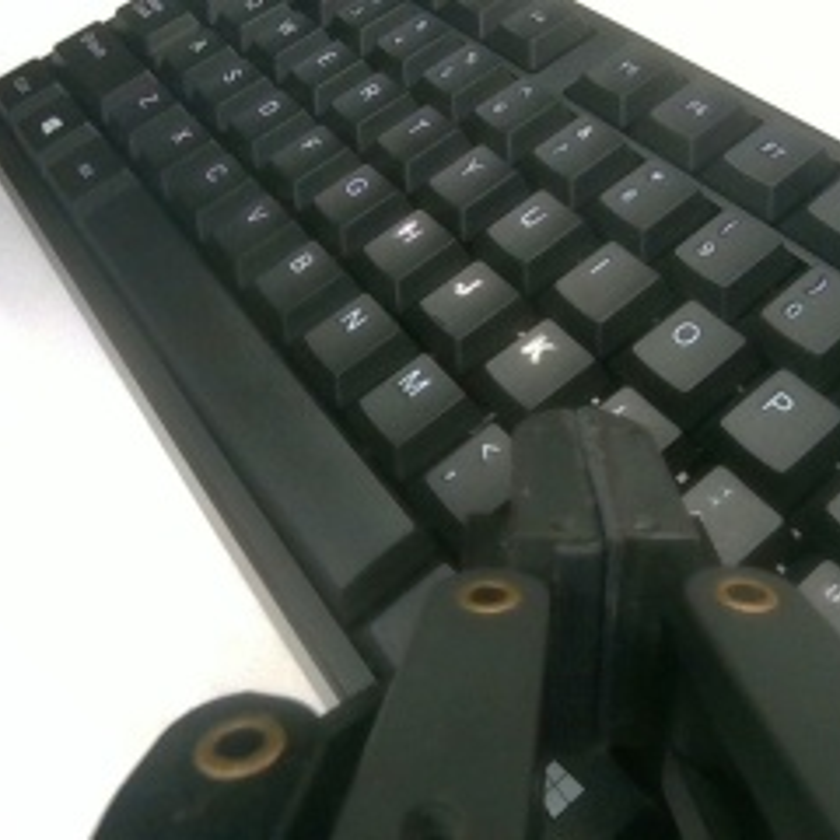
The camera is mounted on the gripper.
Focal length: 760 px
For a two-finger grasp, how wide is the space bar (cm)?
1.6 cm
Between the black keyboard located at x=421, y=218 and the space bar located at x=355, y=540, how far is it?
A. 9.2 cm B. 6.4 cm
B
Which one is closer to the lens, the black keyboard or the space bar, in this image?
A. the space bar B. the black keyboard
A
